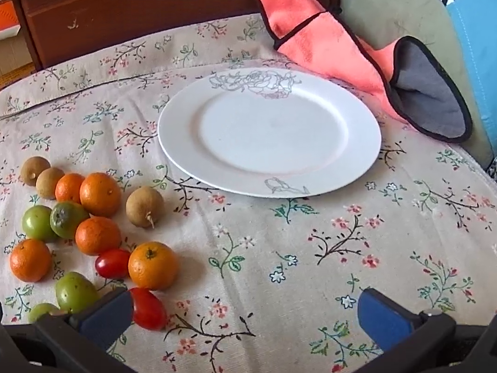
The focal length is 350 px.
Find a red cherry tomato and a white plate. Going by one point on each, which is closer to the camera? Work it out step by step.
Red cherry tomato: pixel (150, 315), depth ~ 19.3 cm
White plate: pixel (256, 132), depth ~ 31.5 cm
Compare the depths: 19.3 < 31.5
Answer: red cherry tomato
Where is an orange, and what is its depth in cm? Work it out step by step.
Position in the image: (153, 263)
Edges: (128, 266), (179, 266)
Apparent size = 179 - 128 = 51 px
True size ~ 3.2 cm
Depth = focal length * true size / apparent size = 350 * 3.2 / 51 = 22.0 cm
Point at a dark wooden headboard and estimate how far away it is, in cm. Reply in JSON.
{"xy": [81, 2], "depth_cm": 34.8}
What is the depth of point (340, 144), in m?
0.302
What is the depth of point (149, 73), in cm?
41.2
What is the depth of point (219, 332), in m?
0.197
